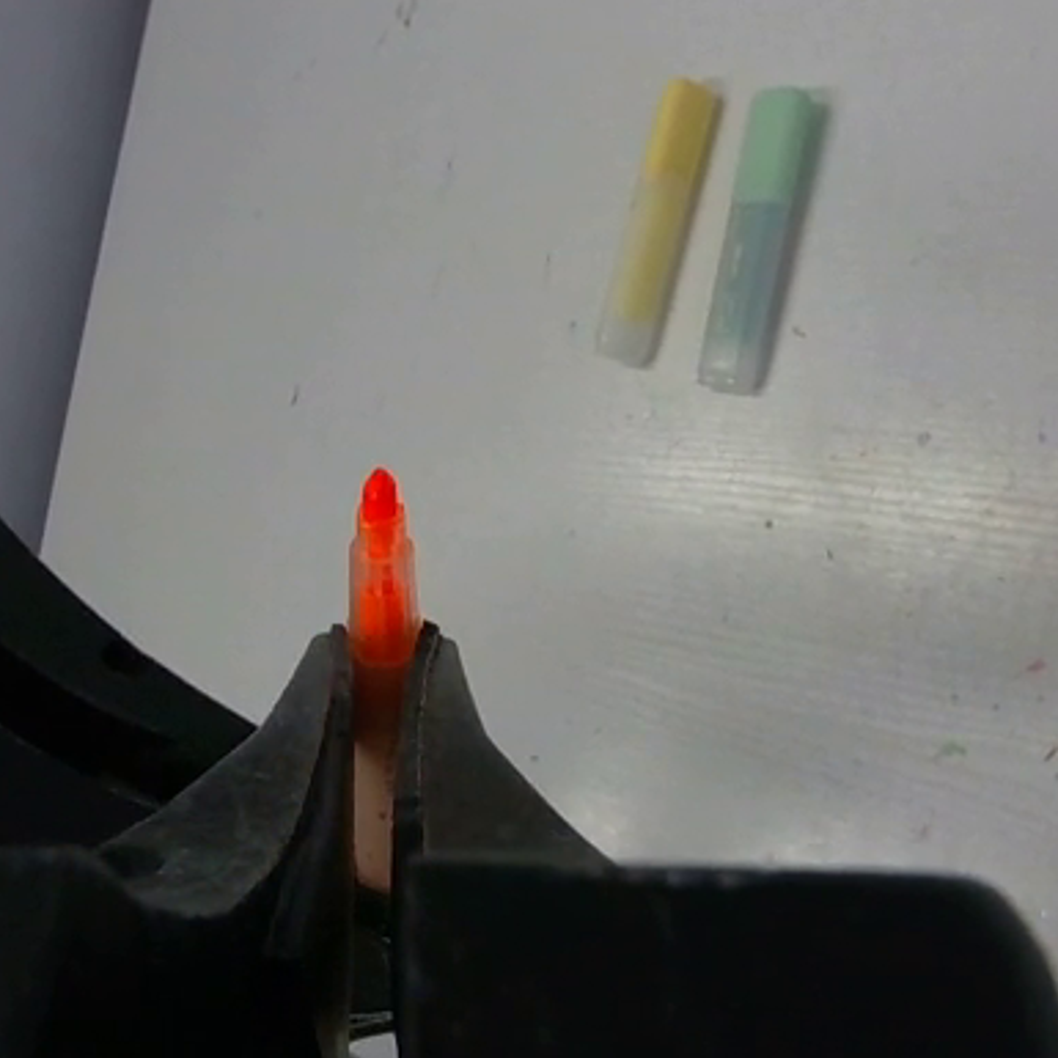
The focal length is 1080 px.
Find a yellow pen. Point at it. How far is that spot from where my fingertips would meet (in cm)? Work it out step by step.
Where the fingertips would meet: at (387, 664), depth ≈ 14.9 cm
Yellow pen: at (660, 223), depth ≈ 44.6 cm
Ahead = object depth - fingertip depth = 44.6 - 14.9 = 29.7 cm
Right of the fingertips ≈ 10.2 cm
Down from the fingertips ≈ -14.5 cm
Distance = √(ahead² + right² + down²) = √(29.7² + 10.2² + (-14.5)²) = 34.6 cm
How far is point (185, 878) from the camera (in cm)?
7.1
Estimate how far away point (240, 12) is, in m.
0.666
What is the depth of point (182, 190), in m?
0.683
